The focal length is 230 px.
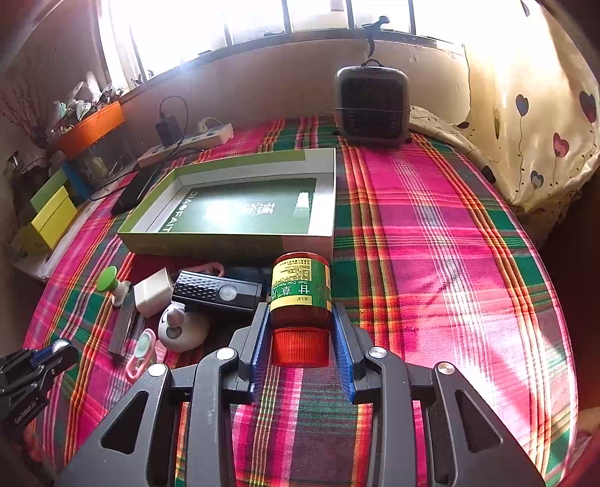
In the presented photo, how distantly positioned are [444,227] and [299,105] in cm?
43.8

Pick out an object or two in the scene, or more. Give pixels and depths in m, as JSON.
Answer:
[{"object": "green open box", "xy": [240, 210], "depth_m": 0.254}, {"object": "brown bottle", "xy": [302, 290], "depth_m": 0.103}]

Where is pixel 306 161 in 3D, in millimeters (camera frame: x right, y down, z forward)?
(10, -112, 271)

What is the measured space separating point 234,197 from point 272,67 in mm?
366

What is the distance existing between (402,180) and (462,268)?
14.4cm

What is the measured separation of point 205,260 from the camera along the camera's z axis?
0.690 ft

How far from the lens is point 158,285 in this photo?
0.568 ft

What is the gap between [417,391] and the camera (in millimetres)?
60

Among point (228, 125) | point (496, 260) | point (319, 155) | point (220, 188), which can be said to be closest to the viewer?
point (496, 260)

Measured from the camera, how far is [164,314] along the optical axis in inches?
6.02

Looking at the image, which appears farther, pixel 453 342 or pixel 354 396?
pixel 453 342

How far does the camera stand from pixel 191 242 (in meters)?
0.193

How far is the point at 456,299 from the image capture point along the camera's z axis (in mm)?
148

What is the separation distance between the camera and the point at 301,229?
0.220 meters

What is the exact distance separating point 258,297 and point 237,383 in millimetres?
92

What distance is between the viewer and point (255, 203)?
0.258 meters

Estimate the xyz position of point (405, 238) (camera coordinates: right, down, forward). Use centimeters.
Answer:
(9.8, -1.2, 19.6)

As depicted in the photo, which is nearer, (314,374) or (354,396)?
(354,396)
